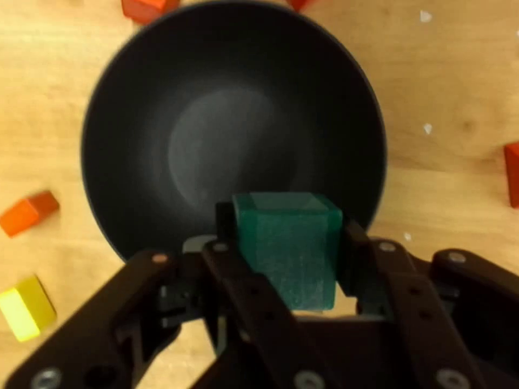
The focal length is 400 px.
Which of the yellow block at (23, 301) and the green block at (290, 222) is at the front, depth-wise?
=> green block
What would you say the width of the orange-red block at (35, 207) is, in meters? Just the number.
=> 0.019
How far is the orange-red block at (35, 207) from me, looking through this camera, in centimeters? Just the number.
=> 27.0
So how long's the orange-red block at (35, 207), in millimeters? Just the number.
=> 41
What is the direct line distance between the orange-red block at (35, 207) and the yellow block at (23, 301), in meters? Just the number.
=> 0.072
